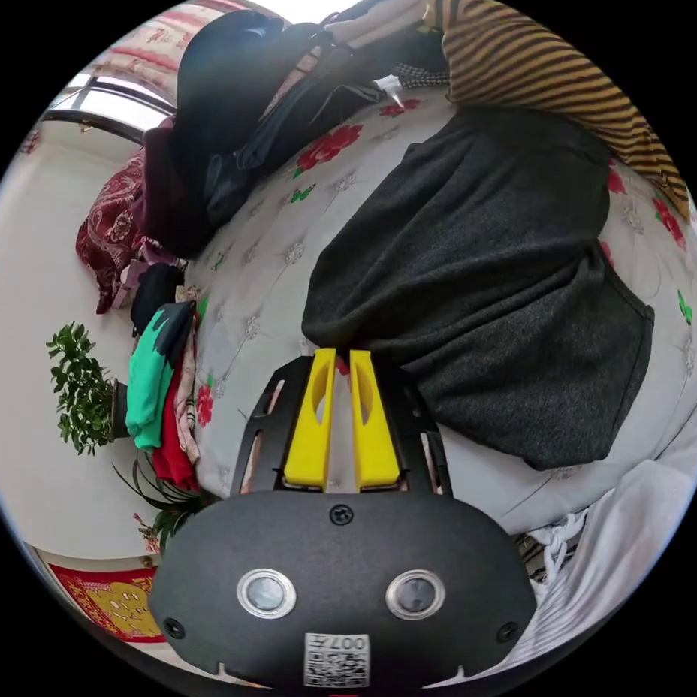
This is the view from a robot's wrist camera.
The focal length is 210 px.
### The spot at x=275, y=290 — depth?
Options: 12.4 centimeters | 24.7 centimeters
24.7 centimeters

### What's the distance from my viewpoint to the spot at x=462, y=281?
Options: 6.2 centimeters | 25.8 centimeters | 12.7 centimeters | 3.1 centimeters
12.7 centimeters

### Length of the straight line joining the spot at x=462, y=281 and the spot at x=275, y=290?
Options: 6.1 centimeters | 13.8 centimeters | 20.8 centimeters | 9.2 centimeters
20.8 centimeters

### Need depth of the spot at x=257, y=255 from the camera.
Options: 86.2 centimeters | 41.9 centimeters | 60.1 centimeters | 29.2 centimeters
29.2 centimeters

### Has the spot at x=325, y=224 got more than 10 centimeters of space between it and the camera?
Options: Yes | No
Yes

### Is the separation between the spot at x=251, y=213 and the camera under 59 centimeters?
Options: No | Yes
Yes

